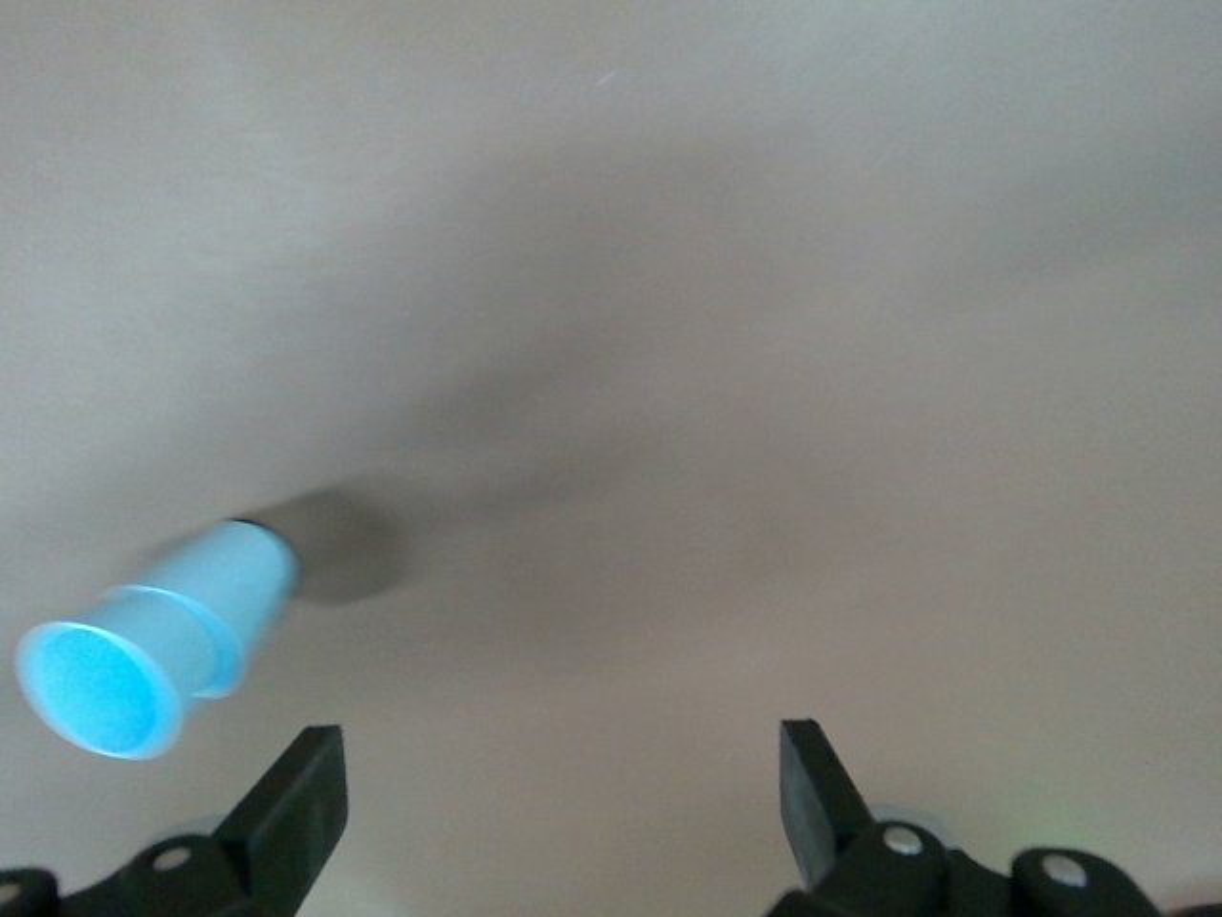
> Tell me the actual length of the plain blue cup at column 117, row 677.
0.149 m
